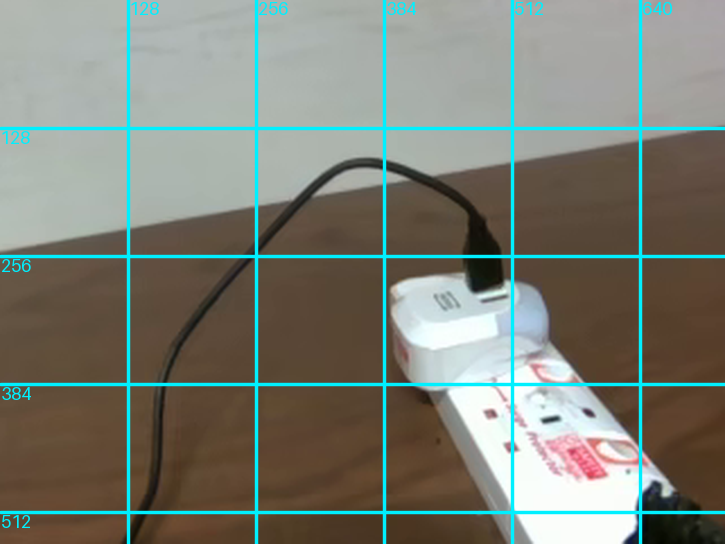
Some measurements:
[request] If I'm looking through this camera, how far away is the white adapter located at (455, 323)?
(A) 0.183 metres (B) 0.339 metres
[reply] (B) 0.339 metres
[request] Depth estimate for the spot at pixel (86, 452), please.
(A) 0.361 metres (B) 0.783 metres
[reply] (A) 0.361 metres
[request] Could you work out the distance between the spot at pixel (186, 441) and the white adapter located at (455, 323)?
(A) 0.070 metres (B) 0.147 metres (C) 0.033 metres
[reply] (B) 0.147 metres
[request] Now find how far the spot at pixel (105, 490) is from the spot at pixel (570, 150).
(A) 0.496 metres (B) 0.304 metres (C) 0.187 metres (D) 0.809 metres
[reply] (A) 0.496 metres
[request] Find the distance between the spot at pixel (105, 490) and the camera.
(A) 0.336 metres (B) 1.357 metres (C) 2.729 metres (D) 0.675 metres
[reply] (A) 0.336 metres
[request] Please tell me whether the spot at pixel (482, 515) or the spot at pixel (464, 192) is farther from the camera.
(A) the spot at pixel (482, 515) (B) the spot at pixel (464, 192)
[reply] (B) the spot at pixel (464, 192)
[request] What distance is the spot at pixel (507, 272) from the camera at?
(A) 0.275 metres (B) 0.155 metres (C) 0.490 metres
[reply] (C) 0.490 metres
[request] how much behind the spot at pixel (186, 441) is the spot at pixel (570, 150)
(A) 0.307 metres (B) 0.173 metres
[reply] (A) 0.307 metres
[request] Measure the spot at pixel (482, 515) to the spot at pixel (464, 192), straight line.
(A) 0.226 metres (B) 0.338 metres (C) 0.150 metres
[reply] (B) 0.338 metres
